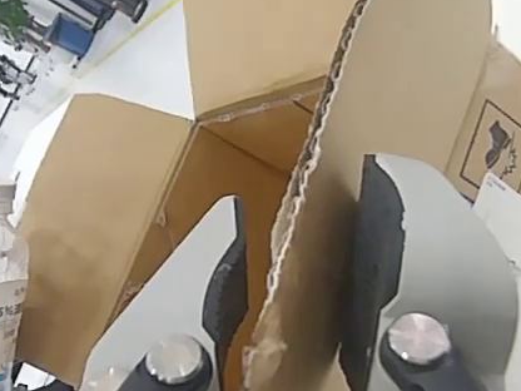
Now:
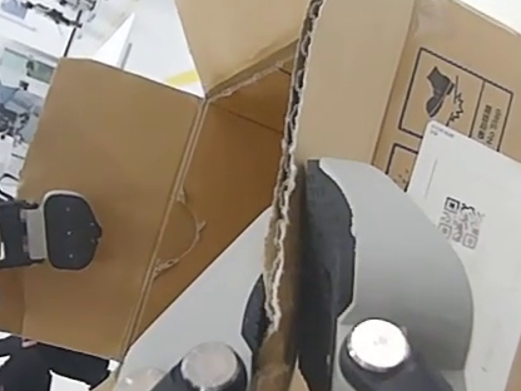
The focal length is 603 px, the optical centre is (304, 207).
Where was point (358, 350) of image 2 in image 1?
moved
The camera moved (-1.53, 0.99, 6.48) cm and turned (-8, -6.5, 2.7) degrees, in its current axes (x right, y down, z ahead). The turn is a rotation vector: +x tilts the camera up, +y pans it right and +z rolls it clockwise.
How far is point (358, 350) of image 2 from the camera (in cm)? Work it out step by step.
Match in image 1: it moved, so can't triangulate
Depth by eye ≈ 8.3 cm
